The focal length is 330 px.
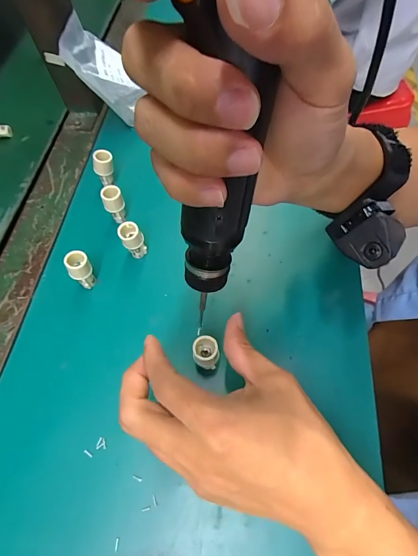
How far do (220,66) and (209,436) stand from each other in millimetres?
153

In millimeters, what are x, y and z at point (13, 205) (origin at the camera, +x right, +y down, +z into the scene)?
(-226, -84, 385)

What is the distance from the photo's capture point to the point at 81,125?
0.425 metres

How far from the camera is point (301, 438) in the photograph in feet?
0.546

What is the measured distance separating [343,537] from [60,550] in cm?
18.6

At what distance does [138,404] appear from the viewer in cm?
18.6

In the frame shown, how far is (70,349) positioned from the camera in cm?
29.2

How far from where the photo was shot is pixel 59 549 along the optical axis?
225mm

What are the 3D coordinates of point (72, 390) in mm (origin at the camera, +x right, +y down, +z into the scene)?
(-113, 93, 276)

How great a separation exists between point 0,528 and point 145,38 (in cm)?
30.3

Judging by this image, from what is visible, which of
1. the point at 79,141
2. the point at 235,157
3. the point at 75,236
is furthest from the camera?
the point at 79,141

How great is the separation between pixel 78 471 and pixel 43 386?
0.242 feet

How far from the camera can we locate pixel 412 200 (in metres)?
0.279

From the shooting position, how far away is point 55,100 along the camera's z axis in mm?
462

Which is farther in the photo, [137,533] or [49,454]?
[49,454]

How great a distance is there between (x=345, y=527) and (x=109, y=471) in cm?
16.6

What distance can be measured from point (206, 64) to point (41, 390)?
0.892ft

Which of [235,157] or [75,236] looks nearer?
[235,157]

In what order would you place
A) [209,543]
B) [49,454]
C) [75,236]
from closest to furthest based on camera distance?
[209,543] → [49,454] → [75,236]

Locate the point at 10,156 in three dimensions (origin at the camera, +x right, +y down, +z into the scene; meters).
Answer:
(-0.258, -0.158, 0.434)

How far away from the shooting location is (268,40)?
0.297 feet

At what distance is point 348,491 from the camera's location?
0.161 metres

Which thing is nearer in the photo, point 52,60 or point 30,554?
point 30,554
